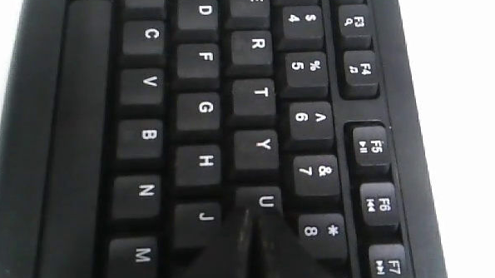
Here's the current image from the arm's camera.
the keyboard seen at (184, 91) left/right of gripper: Left
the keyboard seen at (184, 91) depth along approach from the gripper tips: 3.8 cm
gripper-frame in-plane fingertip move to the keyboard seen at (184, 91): 2.4 cm to the left, 4.1 cm up
